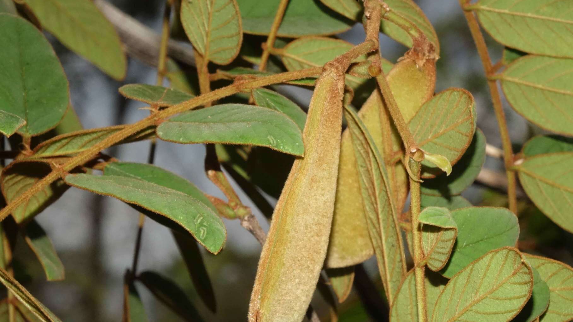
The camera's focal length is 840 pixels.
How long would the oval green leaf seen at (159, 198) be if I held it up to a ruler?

0.046 meters

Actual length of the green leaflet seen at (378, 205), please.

0.058 meters

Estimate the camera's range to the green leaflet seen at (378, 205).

0.245 meters

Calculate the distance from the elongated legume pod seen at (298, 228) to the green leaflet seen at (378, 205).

0.031 meters

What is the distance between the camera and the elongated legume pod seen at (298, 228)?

0.225 meters

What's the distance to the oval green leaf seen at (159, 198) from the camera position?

0.226 meters

